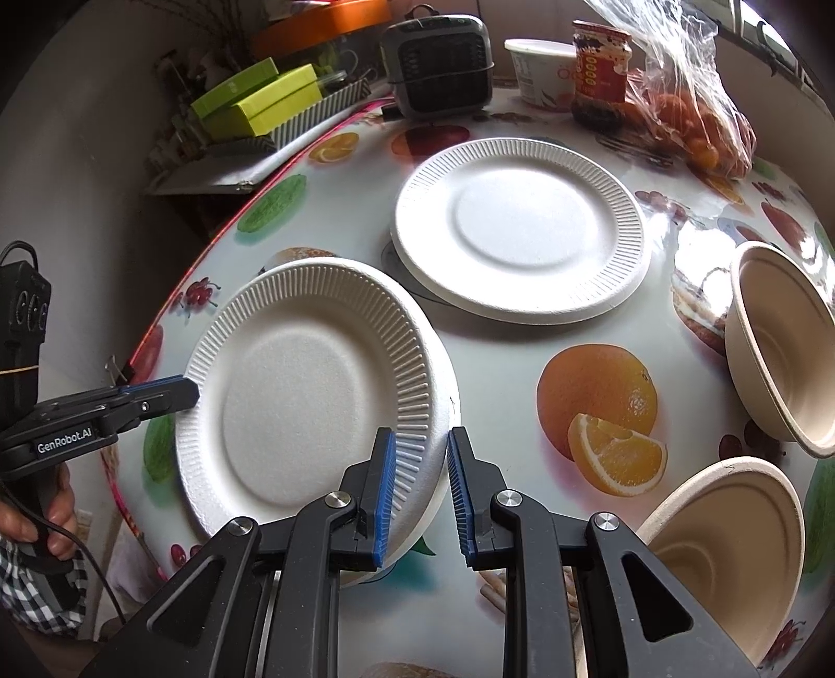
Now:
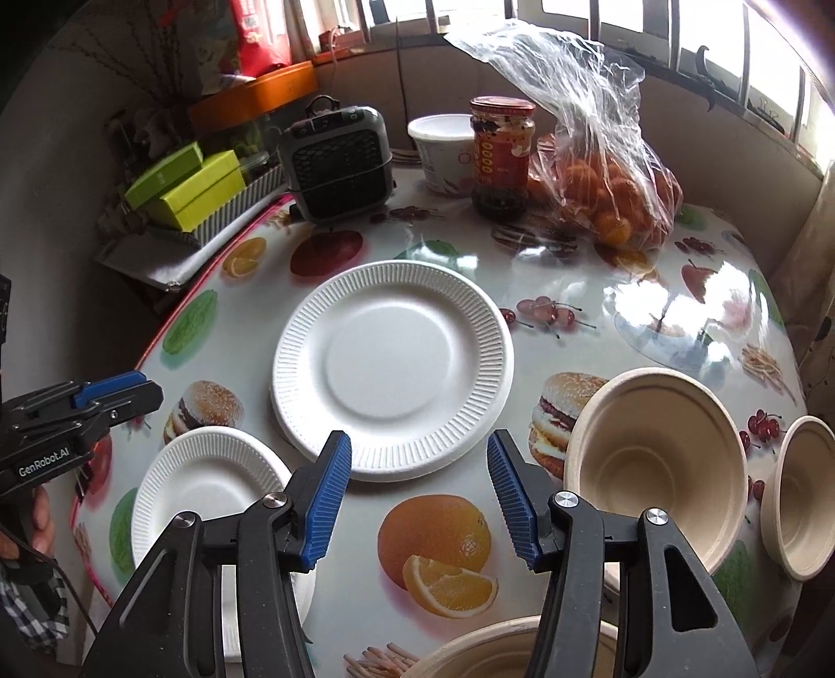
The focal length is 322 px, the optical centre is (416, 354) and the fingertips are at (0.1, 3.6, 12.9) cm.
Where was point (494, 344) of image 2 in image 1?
[628, 212]
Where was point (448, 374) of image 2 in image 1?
[588, 234]
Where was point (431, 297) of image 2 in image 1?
[558, 170]
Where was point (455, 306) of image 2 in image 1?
[584, 180]
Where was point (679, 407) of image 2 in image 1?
[789, 290]
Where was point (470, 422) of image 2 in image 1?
[620, 276]
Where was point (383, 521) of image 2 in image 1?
[543, 371]
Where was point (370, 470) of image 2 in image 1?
[523, 312]
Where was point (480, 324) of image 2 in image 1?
[612, 196]
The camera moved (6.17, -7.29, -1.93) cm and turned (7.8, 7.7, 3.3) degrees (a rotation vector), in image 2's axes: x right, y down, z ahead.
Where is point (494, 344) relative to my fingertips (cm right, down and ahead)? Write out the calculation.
In image 1: (628, 212)
Lens distortion: too large to triangulate
Depth by eye ≈ 21.9 cm
Right of the camera = (x - centre x) * depth / focal length = (494 - 416) * 21.9 / 322 = 5.3 cm
Down from the camera = (y - centre y) * depth / focal length = (344 - 354) * 21.9 / 322 = -0.7 cm
Offset = (right, down, depth) - fingertips = (5.3, -0.7, 21.9) - (0.1, 3.6, 12.9) = (5.2, -4.3, 9.0) cm
If I closed now, would that point be between the fingertips? no
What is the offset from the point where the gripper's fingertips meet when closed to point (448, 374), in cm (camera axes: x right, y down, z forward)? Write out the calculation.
In image 1: (588, 234)
Lens distortion: too large to triangulate
Depth by eye ≈ 22.3 cm
Right of the camera = (x - centre x) * depth / focal length = (448 - 416) * 22.3 / 322 = 2.2 cm
Down from the camera = (y - centre y) * depth / focal length = (374 - 354) * 22.3 / 322 = 1.4 cm
Offset = (right, down, depth) - fingertips = (2.2, 1.4, 22.3) - (0.1, 3.6, 12.9) = (2.1, -2.2, 9.4) cm
If I closed now, would that point be between the fingertips? no
